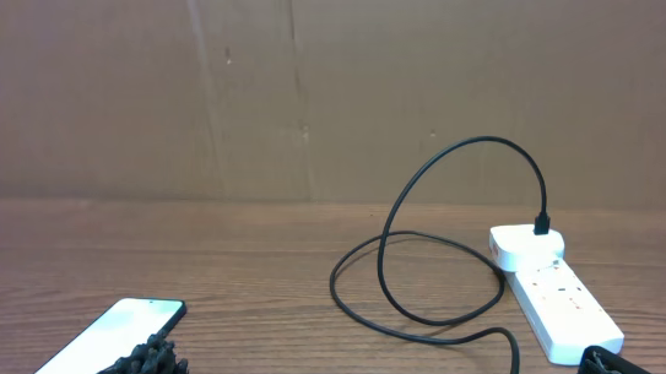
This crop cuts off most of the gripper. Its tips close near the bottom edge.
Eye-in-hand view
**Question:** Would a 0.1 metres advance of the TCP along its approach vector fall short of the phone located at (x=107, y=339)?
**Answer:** Yes

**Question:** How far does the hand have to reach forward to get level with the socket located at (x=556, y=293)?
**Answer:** Roughly 0.239 metres

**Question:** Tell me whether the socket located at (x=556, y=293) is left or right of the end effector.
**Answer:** Right

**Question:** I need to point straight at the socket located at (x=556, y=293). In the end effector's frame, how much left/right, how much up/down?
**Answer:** Right by 0.159 metres, then down by 0.147 metres

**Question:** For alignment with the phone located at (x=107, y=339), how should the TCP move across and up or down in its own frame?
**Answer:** Left by 0.252 metres, then down by 0.175 metres

